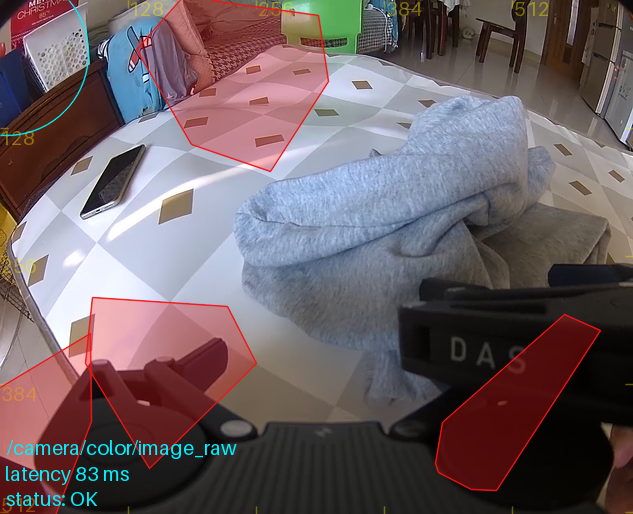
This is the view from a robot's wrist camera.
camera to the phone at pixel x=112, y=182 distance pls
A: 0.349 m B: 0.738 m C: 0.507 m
A
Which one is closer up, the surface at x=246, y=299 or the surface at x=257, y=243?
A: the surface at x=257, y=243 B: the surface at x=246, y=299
A
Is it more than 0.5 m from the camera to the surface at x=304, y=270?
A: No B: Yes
A
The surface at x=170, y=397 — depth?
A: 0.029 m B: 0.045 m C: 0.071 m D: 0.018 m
C
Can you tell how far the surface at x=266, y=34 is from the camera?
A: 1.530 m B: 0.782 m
B
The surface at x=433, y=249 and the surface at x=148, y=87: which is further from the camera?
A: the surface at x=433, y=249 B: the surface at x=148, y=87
B
